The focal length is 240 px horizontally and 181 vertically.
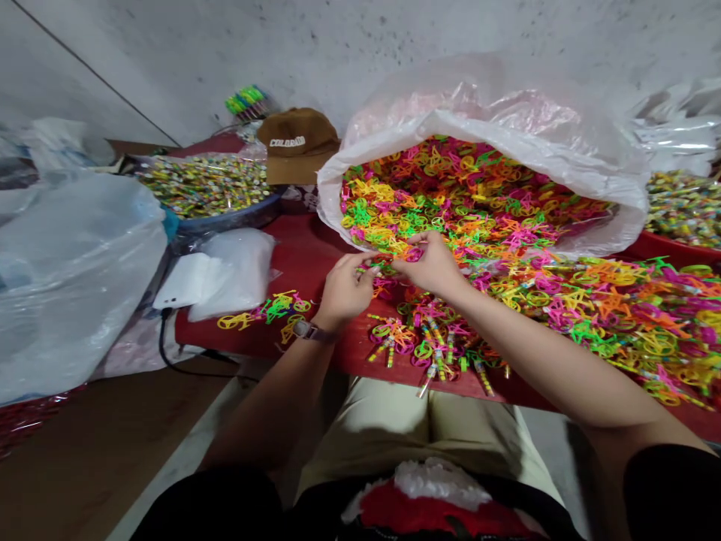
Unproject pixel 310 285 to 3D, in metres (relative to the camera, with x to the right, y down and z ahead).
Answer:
(-0.100, 0.042, 0.503)

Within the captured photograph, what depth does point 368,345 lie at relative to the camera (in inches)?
15.72

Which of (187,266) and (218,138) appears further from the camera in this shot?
(218,138)

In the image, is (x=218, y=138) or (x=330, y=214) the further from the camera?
(x=218, y=138)

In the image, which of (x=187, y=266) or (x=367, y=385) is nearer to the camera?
(x=367, y=385)

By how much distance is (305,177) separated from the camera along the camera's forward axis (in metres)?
0.531

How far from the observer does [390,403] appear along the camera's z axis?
42.6 centimetres

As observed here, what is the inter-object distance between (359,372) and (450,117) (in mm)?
534

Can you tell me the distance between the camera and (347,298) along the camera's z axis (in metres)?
0.315

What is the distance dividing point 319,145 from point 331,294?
0.429 meters

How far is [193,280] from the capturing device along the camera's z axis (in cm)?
50.7

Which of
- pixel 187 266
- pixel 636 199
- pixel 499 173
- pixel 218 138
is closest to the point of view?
pixel 636 199

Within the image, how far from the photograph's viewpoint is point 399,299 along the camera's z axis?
46.2cm

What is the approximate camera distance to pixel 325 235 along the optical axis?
2.065ft

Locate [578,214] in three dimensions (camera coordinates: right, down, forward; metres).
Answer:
(0.452, -0.155, 0.429)

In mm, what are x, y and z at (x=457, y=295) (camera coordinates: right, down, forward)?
(117, 39, 269)

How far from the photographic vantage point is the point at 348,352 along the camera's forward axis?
0.400 metres

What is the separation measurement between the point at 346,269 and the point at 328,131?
0.428 m

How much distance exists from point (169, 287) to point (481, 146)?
0.672 m

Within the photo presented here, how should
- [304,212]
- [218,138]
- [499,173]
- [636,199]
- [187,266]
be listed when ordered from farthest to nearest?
[218,138] → [304,212] → [187,266] → [499,173] → [636,199]

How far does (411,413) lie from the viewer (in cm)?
42.1

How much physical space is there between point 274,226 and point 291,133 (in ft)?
0.918

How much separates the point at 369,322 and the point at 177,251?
1.538 ft
